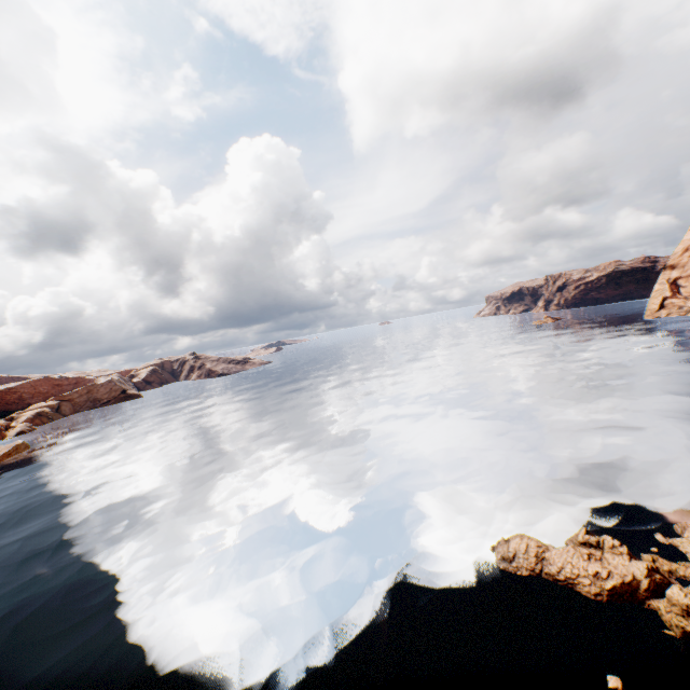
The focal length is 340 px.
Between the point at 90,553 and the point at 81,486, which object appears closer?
the point at 90,553

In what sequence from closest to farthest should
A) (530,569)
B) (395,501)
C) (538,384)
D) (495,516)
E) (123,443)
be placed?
1. (530,569)
2. (495,516)
3. (395,501)
4. (538,384)
5. (123,443)

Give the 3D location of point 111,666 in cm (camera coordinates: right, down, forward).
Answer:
(-948, 1307, 1402)

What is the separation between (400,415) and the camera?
4031 centimetres

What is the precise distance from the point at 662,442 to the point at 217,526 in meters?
30.7

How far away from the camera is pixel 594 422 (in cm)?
2867

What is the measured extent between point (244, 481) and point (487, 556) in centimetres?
2076

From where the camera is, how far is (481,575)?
15164mm

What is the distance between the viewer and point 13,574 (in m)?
22.1

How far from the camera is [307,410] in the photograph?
51.2 meters

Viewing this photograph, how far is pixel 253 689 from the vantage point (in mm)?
12078

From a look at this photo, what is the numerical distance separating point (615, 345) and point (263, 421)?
188ft

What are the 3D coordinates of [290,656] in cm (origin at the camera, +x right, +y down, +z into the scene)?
(-206, 1178, 1306)

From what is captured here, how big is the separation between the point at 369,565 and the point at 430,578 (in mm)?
3070

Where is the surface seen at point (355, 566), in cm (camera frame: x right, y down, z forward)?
(51, 1101, 1714)

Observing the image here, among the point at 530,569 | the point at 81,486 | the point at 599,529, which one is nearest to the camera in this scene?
the point at 530,569

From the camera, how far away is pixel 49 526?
2806cm

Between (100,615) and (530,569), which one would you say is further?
(100,615)

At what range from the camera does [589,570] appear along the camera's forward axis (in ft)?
44.2

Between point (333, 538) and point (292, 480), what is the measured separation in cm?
930

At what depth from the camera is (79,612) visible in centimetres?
1748

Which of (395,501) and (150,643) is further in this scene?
(395,501)

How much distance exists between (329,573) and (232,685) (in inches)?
227
